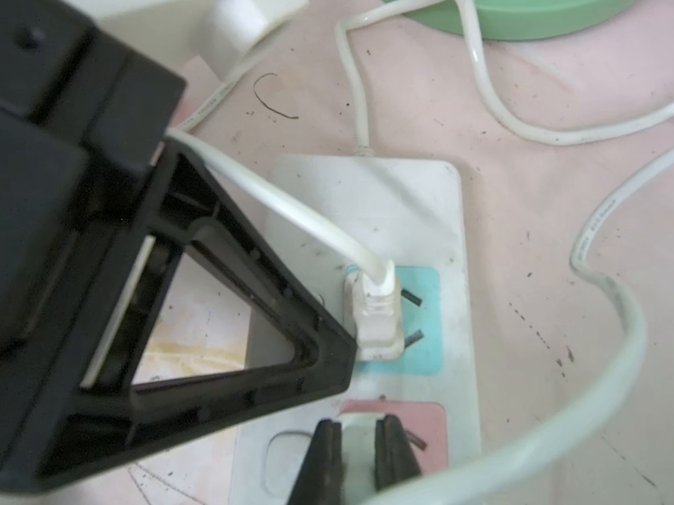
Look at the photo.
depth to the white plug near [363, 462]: 0.085 m
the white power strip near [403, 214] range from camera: 0.151 m
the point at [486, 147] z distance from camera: 0.188 m
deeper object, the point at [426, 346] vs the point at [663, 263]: The point at [663, 263]
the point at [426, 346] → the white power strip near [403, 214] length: 0.047 m
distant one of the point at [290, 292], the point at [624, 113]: The point at [624, 113]
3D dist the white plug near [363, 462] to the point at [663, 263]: 0.170 m
